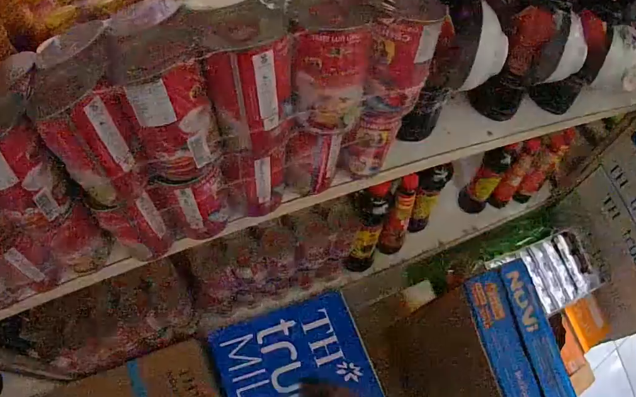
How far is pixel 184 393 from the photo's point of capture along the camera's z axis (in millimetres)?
554

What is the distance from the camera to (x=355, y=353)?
2.078ft

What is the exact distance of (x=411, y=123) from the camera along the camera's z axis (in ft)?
1.250

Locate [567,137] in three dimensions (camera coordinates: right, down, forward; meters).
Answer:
(0.549, -0.153, 0.726)

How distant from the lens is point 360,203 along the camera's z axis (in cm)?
58.7

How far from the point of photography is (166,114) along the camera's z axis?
0.203 metres

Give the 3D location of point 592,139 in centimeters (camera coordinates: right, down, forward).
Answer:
(62.7, -15.7, 72.2)

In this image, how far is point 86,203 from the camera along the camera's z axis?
0.240 meters

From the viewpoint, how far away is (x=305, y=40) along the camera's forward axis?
208mm

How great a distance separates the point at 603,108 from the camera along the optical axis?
18.36 inches

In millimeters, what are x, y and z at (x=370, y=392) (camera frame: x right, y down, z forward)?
(91, 333, 607)

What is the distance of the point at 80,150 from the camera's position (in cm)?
19.6
